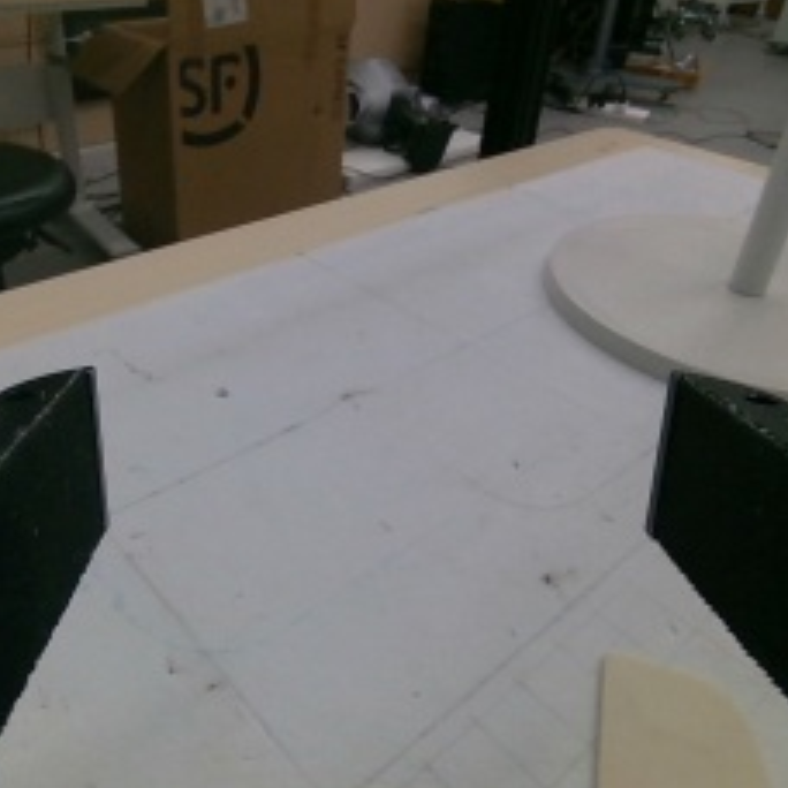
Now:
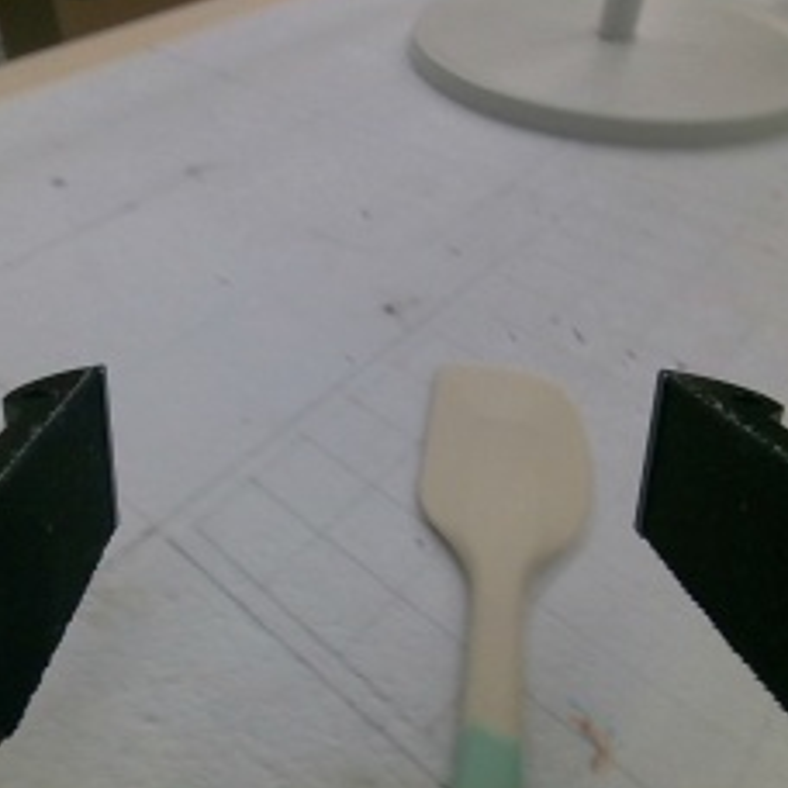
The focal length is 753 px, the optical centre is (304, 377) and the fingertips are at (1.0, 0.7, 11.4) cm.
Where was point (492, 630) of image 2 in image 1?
out of view
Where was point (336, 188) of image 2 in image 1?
[486, 430]
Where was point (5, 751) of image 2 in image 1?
out of view
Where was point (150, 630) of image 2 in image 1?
out of view
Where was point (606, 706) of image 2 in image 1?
out of view
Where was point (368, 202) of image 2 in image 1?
[518, 450]
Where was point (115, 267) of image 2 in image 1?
[281, 496]
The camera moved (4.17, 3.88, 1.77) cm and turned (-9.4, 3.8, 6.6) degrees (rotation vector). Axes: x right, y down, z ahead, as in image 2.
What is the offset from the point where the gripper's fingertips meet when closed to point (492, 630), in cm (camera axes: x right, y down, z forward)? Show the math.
Match in image 1: out of view, so can't triangulate
Depth by eye ≈ 16.3 cm
Right of the camera = (x − centre x) × depth ÷ focal length = (492 − 304) × 16.3 ÷ 753 = 4.1 cm
Down from the camera = (y − centre y) × depth ÷ focal length = (630 − 377) × 16.3 ÷ 753 = 5.5 cm
From the fingertips = (right, down, depth) − fingertips = (4.1, 5.5, 16.3) − (1.0, 0.7, 11.4) = (3.1, 4.8, 4.9) cm
Between the fingers? no
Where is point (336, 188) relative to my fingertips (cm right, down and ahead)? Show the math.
Match in image 1: (486, 430)
Lens distortion: small
Corrected for the turn = (486, 430) rotated by (9.4, -3.8, -6.6) degrees = (432, 288)
Disparity in y = 288 − 188 = 100 px
Pixels from centre = 288 − 377 = -89 px
Depth = (focal length × move down − pixels from centre × move ahead) ÷ disparity = (753 × 3.88 − (-89) × 1.77) ÷ 100 = (2921.64 − (-157.53)) ÷ 100 = 3079.17 ÷ 100 = 30.8 cm
Right of the camera = (x − centre x) × depth ÷ focal length = (336 − 304) × 30.8 ÷ 753 = 1.3 cm
Down from the camera = (y − centre y) × depth ÷ focal length = (188 − 377) × 30.8 ÷ 753 = -7.7 cm
From the fingertips = (right, down, depth) − fingertips = (1.3, -7.7, 30.8) − (1.0, 0.7, 11.4) = (0.3, -8.4, 19.4) cm
Between the fingers? no
